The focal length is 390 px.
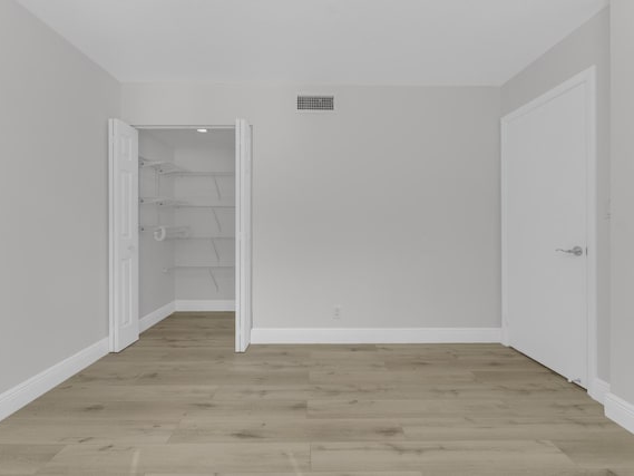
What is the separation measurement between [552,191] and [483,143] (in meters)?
0.98

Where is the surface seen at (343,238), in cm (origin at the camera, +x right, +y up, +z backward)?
(26, 0, -385)

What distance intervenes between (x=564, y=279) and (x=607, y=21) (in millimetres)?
1759

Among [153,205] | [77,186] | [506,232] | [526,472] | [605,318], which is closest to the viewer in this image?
[526,472]

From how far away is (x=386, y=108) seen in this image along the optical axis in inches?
151

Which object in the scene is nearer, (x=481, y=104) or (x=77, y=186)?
(x=77, y=186)

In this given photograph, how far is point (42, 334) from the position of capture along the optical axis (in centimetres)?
269

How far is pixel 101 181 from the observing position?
3440 mm

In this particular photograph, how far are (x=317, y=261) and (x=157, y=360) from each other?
169 centimetres

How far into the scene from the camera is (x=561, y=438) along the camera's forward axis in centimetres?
212

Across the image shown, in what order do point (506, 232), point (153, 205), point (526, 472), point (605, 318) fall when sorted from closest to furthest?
1. point (526, 472)
2. point (605, 318)
3. point (506, 232)
4. point (153, 205)

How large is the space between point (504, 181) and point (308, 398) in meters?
2.73

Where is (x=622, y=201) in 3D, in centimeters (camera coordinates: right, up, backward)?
(177, 21, -228)

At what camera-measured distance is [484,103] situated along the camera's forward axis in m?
3.86

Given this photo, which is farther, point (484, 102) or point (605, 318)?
point (484, 102)

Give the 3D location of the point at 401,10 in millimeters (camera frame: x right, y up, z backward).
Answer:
(555, 1492, -2567)

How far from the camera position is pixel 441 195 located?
385cm

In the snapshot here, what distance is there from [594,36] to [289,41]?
2.12m

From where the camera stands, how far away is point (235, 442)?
2.07 m

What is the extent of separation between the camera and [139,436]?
212 cm

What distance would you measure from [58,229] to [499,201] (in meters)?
3.84

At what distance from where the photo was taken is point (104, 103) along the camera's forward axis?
11.5 ft

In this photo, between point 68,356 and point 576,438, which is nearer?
point 576,438
